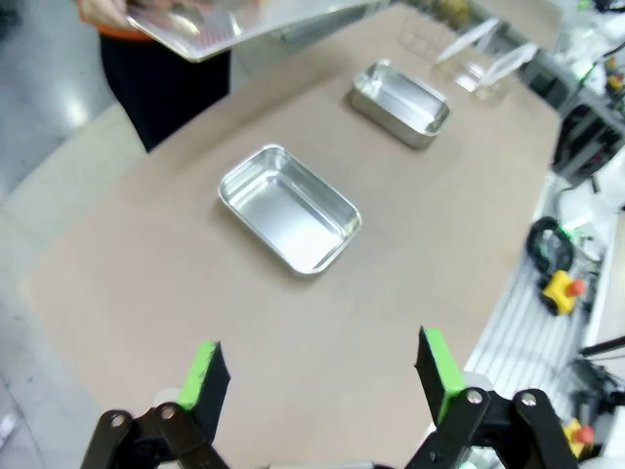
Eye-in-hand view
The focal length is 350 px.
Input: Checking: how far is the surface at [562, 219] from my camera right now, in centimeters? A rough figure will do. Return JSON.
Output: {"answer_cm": 79}
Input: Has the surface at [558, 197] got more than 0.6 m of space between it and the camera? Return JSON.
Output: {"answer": true}
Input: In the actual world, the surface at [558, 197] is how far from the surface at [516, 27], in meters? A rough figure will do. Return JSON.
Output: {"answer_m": 0.92}
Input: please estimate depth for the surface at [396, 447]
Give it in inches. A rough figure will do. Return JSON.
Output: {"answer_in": 17}
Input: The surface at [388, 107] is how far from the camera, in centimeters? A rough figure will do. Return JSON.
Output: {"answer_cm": 65}
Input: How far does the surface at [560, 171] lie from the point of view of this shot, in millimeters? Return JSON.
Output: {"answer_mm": 1706}
